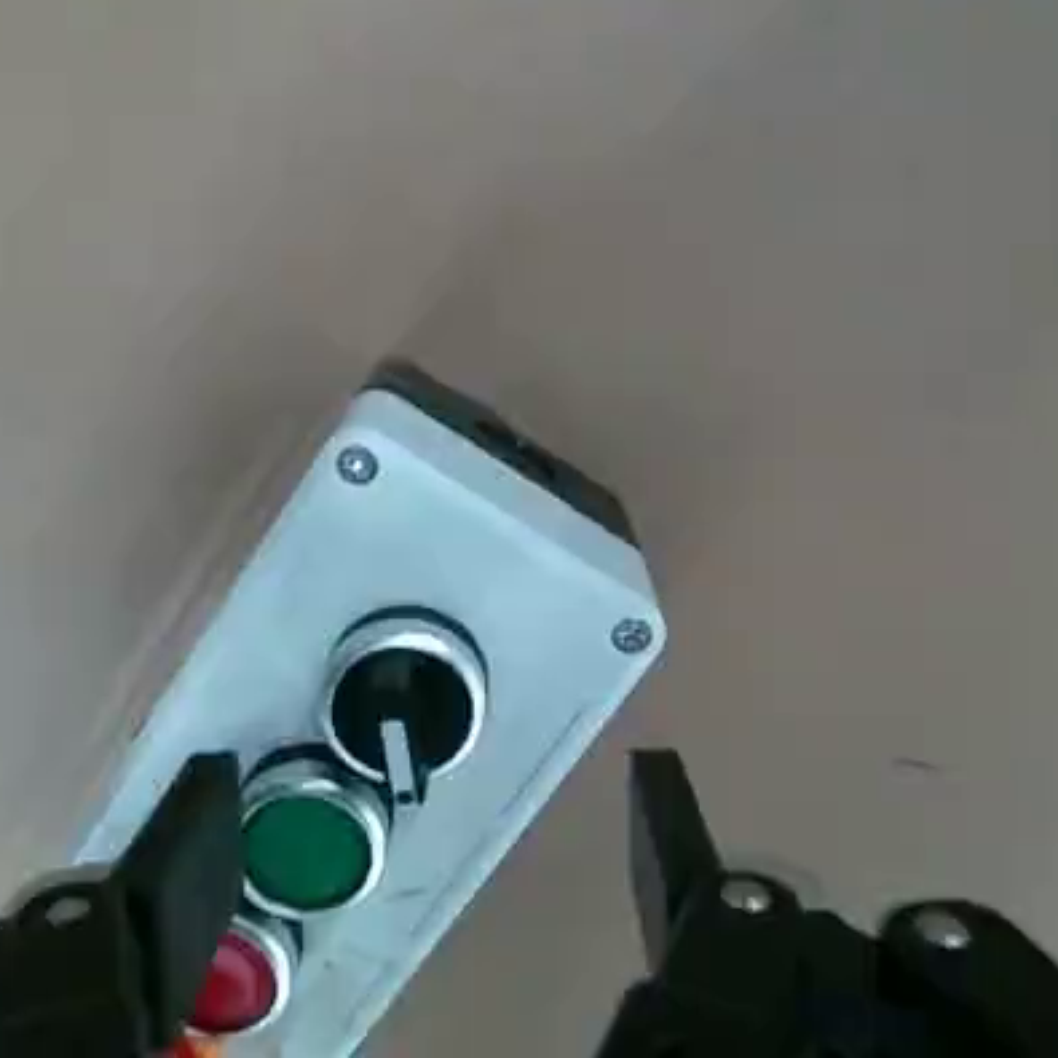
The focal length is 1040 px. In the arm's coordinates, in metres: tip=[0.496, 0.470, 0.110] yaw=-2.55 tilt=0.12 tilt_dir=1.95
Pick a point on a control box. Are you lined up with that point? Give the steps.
Control box: pixel (437, 622)
Spot straight below the gripper: (452, 711)
Gap right in the image: about -0.003 m
Gap up in the image: about 0.014 m
Image right, in the arm's axes = (cos(yaw), sin(yaw)) = (cos(-2.55), sin(-2.55)) = (-0.830, -0.558)
Image up, in the arm's axes = (-sin(yaw), cos(yaw)) = (0.558, -0.830)
Move = gap right * image right + gap up * image up = -0.003 * (-0.830, -0.558) + 0.014 * (0.558, -0.830) = (0.010, -0.010) m
Target = tip + move = (0.496, 0.470) + (0.010, -0.010) = (0.506, 0.460) m
Length of the move = sqrt(0.010^2 + (-0.010)^2) = 0.014 m
Lined up (within 0.02 m)? 0.014 < 0.02, so yes
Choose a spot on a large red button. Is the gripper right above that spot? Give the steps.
Large red button: pixel (237, 997)
Spot straight below the gripper: (452, 711)
Gap right in the image: about -0.041 m
Gap up in the image: about -0.056 m
Image right, in the arm's axes = (cos(yaw), sin(yaw)) = (cos(-2.55), sin(-2.55)) = (-0.830, -0.558)
Image up, in the arm's axes = (-sin(yaw), cos(yaw)) = (0.558, -0.830)
Move = gap right * image right + gap up * image up = -0.041 * (-0.830, -0.558) + (-0.056) * (0.558, -0.830) = (0.003, 0.069) m
Target = tip + move = (0.496, 0.470) + (0.003, 0.069) = (0.499, 0.539) m
Length of the move = sqrt(0.003^2 + 0.069^2) = 0.069 m
Lined up (within 0.02 m)? 0.069 >= 0.02, so no
